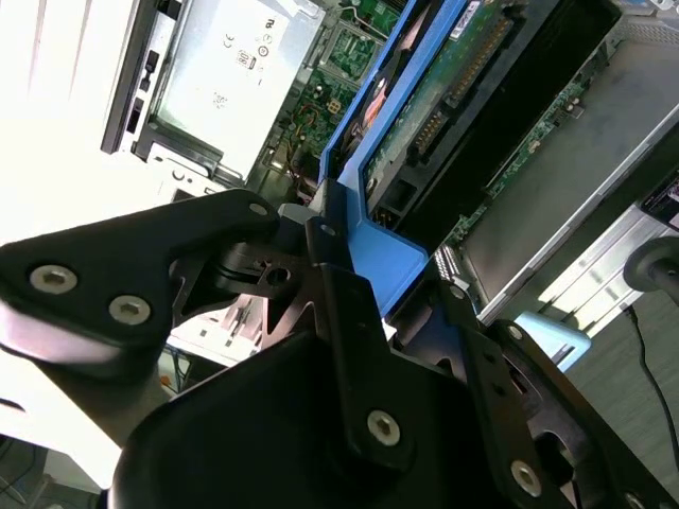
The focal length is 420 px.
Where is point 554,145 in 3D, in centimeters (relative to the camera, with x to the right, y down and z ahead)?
(21.8, -10.7, 42.0)

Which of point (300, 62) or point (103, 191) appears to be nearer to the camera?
point (300, 62)

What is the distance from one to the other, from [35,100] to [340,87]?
329mm

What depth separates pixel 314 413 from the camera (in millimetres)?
69

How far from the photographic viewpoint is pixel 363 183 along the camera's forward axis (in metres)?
0.152

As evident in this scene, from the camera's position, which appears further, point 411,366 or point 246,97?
point 246,97

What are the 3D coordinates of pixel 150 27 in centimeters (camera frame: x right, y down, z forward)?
(-11.7, -14.0, 25.9)

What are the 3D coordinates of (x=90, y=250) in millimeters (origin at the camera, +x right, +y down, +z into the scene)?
(-44, 0, 73)

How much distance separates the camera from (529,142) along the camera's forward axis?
0.442m

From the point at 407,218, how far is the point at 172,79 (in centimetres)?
22.9

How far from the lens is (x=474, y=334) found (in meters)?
0.102

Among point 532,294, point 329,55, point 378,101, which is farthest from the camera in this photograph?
point 329,55

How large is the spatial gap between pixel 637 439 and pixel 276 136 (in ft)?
7.983

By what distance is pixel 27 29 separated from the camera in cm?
41.1

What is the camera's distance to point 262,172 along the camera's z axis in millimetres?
411

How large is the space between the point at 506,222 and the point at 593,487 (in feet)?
1.214

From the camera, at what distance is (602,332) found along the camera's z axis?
5.544 feet

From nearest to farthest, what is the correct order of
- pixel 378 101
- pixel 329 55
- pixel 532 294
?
pixel 378 101 < pixel 532 294 < pixel 329 55

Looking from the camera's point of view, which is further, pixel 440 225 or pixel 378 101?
pixel 378 101

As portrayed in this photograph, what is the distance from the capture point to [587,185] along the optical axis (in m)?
0.327

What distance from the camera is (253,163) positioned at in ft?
1.040

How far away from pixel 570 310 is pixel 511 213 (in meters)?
0.243

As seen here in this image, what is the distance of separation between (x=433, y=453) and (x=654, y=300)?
195.4 cm
